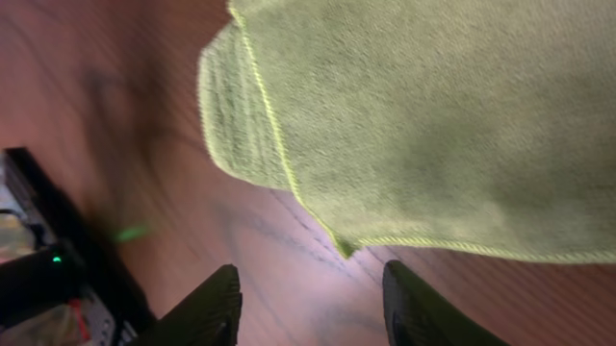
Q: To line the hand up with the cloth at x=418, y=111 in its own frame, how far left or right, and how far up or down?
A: Right 4.8 centimeters, then up 4.0 centimeters
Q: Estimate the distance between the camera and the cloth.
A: 13.2 centimeters
